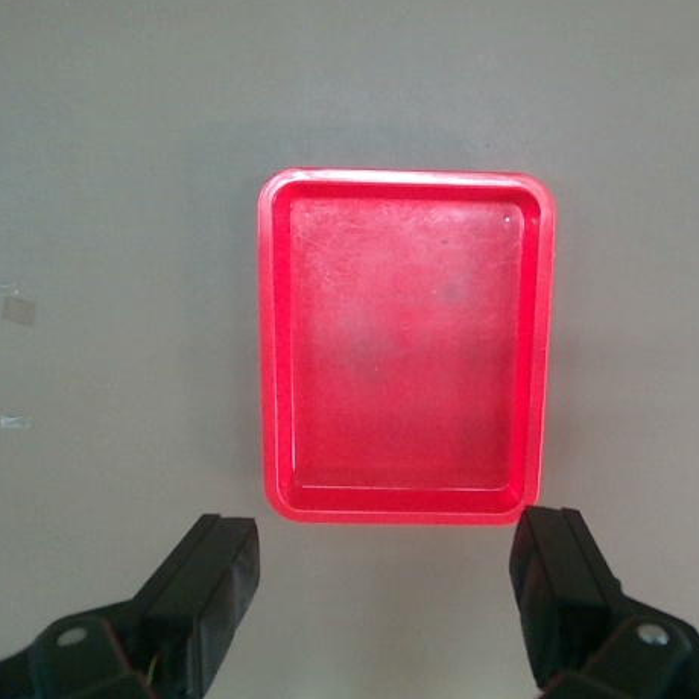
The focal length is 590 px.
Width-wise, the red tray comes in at 26 centimeters.
